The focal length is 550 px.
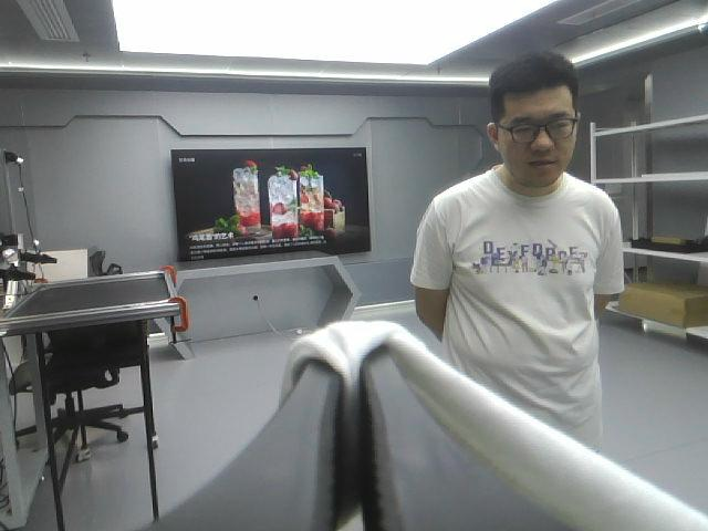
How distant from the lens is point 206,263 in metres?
4.487

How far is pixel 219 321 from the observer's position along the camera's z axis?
465.8 centimetres

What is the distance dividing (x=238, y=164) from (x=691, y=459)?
3609mm

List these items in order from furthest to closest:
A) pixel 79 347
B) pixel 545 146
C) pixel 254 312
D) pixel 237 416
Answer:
pixel 254 312, pixel 237 416, pixel 79 347, pixel 545 146

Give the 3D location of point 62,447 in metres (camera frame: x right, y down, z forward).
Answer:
(-1.518, 1.109, 2.927)

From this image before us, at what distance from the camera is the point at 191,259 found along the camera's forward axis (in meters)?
4.461

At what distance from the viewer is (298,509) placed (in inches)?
2.43

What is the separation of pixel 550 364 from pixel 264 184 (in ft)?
12.325

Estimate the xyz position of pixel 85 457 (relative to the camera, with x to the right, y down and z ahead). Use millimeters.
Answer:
(-1424, 1186, 2988)

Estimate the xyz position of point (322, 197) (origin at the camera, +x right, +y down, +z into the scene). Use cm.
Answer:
(-23.8, -36.1, 482.0)

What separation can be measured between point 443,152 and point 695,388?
113.07 inches

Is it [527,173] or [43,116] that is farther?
[43,116]

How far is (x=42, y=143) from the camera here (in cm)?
409.2

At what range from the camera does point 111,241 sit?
4.304 m

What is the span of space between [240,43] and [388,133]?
1.718m

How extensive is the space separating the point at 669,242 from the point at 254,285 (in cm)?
328.5

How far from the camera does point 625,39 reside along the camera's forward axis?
4.214m

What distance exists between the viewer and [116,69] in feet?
12.974

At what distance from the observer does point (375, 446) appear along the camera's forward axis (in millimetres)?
79

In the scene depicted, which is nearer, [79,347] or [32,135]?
[79,347]

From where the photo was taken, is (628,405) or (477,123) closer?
(628,405)

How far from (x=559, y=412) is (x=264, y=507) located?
1240 mm

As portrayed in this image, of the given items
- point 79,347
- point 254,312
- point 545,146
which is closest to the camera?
point 545,146
